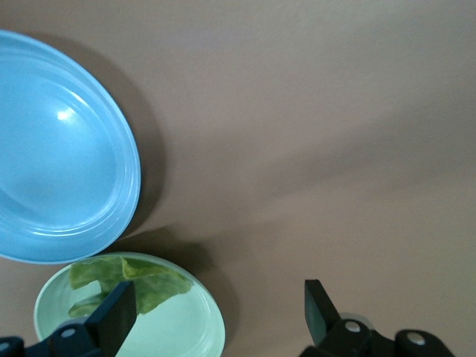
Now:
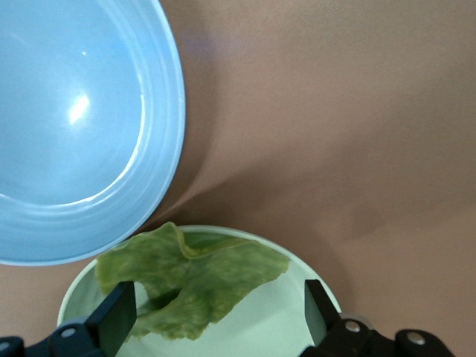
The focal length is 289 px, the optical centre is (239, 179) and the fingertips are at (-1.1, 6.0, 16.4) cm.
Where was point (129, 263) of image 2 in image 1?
[91, 270]
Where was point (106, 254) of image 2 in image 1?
[77, 264]
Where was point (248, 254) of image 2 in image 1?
[168, 276]
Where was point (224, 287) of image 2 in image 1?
[152, 292]
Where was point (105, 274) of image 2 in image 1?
[74, 275]
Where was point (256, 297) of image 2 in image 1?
[174, 300]
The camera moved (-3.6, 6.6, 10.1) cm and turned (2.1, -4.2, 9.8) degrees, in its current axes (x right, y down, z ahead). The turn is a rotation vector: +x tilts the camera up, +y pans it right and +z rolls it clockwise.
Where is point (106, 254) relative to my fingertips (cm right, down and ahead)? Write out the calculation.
Match in image 1: (77, 264)
Lens distortion: small
Without the rotation = (77, 264) rotated by (-2.1, 4.2, -9.8) degrees = (119, 296)
Disparity in y = 296 - 254 = 42 px
Pixels from centre = 296 - 179 = 117 px
Depth = (focal length * move down - pixels from centre * move ahead) / disparity = (289 * 6.6 - 117 * 10.1) / 42 = (1907.4 - 1181.7) / 42 = 725.7 / 42 = 17.3 cm
Right of the camera = (x - centre x) * depth / focal length = (106 - 239) * 17.3 / 289 = -8.0 cm
Down from the camera = (y - centre y) * depth / focal length = (254 - 179) * 17.3 / 289 = 4.5 cm
From the fingertips = (right, down, depth) - fingertips = (-8.0, 4.5, 17.3) - (-1.1, 6.0, 16.4) = (-6.9, -1.5, 0.9) cm
If I closed now, would that point be between the fingertips? no
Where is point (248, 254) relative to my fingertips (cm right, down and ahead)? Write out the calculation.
Match in image 1: (168, 276)
Lens distortion: small
Without the rotation = (168, 276) rotated by (-2.1, 4.2, -9.8) degrees = (208, 295)
Disparity in y = 295 - 254 = 41 px
Pixels from centre = 295 - 179 = 116 px
Depth = (focal length * move down - pixels from centre * move ahead) / disparity = (289 * 6.6 - 116 * 10.1) / 41 = (1907.4 - 1171.6) / 41 = 735.8 / 41 = 17.9 cm
Right of the camera = (x - centre x) * depth / focal length = (248 - 239) * 17.9 / 289 = 0.6 cm
Down from the camera = (y - centre y) * depth / focal length = (254 - 179) * 17.9 / 289 = 4.6 cm
From the fingertips = (right, down, depth) - fingertips = (0.6, 4.6, 17.9) - (-1.1, 6.0, 16.4) = (1.7, -1.4, 1.5) cm
If I closed now, would that point be between the fingertips? no
